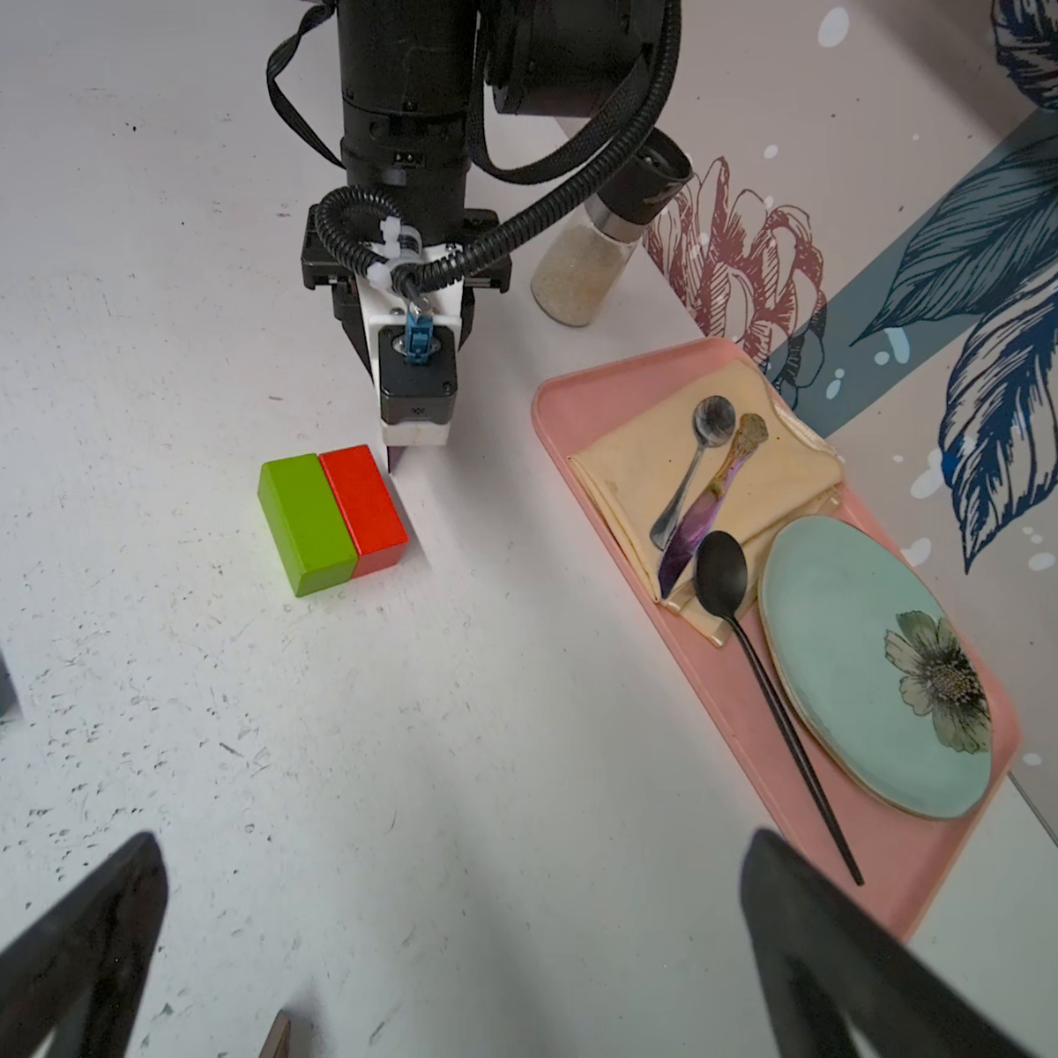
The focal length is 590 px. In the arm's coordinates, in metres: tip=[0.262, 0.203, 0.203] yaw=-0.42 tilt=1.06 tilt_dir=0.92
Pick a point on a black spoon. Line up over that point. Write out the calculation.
Black spoon: pixel (722, 567)
Going straight down, the gripper lands at: (280, 894)
Offset right in the image ≈ 0.258 m
Offset up in the image ≈ 0.182 m
Image right, in the arm's axes = (cos(yaw), sin(yaw)) = (cos(-0.42), sin(-0.42)) = (0.913, -0.408)
Image up, in the arm's axes = (-sin(yaw), cos(yaw)) = (0.408, 0.913)
Move = offset right × image right + offset up × image up = 0.258 × (0.913, -0.408) + 0.182 × (0.408, 0.913) = (0.310, 0.061) m
Goal = tip + move = (0.262, 0.203) + (0.310, 0.061) = (0.572, 0.264) m
Distance to move = √(0.310² + 0.061²) = 0.316 m
Lined up to begin with (within 0.02 m)? 0.316 ≥ 0.02, so no
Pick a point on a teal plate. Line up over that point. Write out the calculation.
Teal plate: pixel (875, 670)
Going straight down, the gripper lands at: (280, 894)
Offset right in the image ≈ 0.392 m
Offset up in the image ≈ 0.136 m
Image right, in the arm's axes = (cos(yaw), sin(yaw)) = (cos(-0.42), sin(-0.42)) = (0.913, -0.408)
Image up, in the arm's axes = (-sin(yaw), cos(yaw)) = (0.408, 0.913)
Move = offset right × image right + offset up × image up = 0.392 × (0.913, -0.408) + 0.136 × (0.408, 0.913) = (0.413, -0.036) m
Goal = tip + move = (0.262, 0.203) + (0.413, -0.036) = (0.675, 0.167) m
Distance to move = √(0.413² + (-0.036)²) = 0.415 m
Lined up to begin with (within 0.02 m)? 0.415 ≥ 0.02, so no
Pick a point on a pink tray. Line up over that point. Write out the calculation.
Pink tray: pixel (905, 846)
Going straight down, the gripper lands at: (280, 894)
Offset right in the image ≈ 0.376 m
Offset up in the image ≈ 0.030 m
Image right, in the arm's axes = (cos(yaw), sin(yaw)) = (cos(-0.42), sin(-0.42)) = (0.913, -0.408)
Image up, in the arm's axes = (-sin(yaw), cos(yaw)) = (0.408, 0.913)
Move = offset right × image right + offset up × image up = 0.376 × (0.913, -0.408) + 0.030 × (0.408, 0.913) = (0.356, -0.126) m
Goal = tip + move = (0.262, 0.203) + (0.356, -0.126) = (0.618, 0.077) m
Distance to move = √(0.356² + (-0.126)²) = 0.378 m
Lined up to begin with (within 0.02 m)? 0.378 ≥ 0.02, so no
